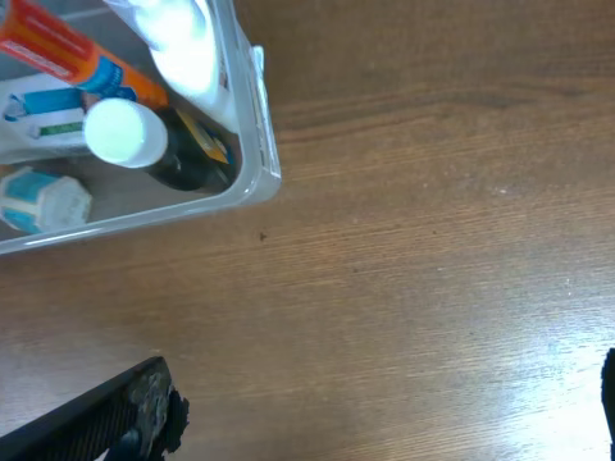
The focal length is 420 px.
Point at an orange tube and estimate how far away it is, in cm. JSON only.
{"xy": [13, 26], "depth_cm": 17.7}
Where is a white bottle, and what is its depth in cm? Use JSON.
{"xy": [173, 23], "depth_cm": 18.1}
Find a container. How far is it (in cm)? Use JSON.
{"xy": [113, 183], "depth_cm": 30.4}
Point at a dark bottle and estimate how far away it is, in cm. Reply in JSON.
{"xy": [139, 138], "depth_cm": 18.6}
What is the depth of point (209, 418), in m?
0.31
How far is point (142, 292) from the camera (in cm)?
30.5
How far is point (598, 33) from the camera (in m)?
0.29
